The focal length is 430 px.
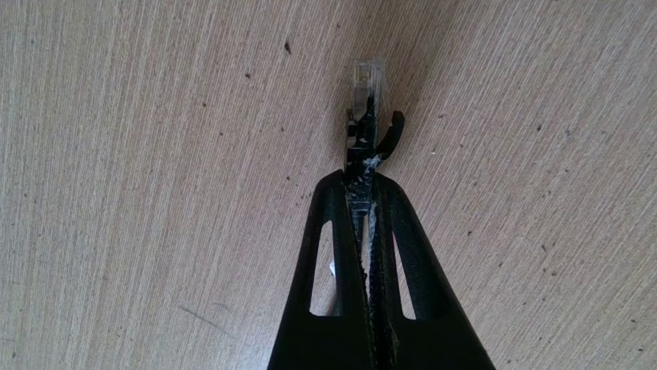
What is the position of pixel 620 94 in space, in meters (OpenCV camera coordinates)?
(0.084, -0.026, 0.126)

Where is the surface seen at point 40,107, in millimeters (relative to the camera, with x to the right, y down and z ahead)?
(-91, -24, 135)

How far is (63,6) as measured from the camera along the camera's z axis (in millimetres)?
124

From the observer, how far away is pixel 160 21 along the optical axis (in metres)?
0.12

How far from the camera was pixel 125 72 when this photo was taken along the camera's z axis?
12.9 centimetres

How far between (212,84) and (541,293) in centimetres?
13.0

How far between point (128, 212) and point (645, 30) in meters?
0.17

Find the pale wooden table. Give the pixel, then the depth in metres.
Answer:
(94, 193), 0.144 metres

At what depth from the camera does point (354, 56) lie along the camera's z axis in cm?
12.5

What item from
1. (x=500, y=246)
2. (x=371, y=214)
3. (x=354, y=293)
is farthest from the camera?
(x=500, y=246)

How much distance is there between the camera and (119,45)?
127 mm

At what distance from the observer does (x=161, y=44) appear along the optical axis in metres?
0.13

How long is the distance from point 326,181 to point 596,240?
0.09 metres

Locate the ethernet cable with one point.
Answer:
(364, 133)

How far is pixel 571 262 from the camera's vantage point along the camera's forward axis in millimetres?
145

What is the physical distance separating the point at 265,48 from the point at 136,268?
0.09 metres

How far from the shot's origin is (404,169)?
13.6 centimetres

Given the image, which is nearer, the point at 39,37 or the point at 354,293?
the point at 354,293

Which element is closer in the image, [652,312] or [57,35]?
[57,35]
